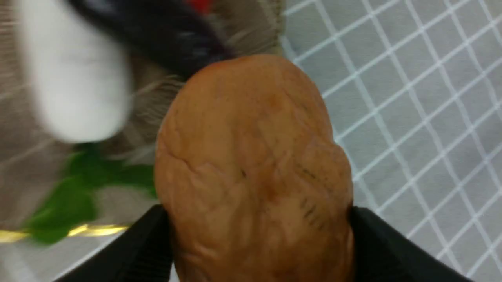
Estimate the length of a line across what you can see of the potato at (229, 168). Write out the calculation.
Real size ~ 6.0 cm
Edges: (155, 168), (350, 168)
Size in pixels = 350 - 155 = 195 px
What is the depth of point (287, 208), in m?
0.091
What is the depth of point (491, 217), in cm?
36.0
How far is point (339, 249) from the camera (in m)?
0.095
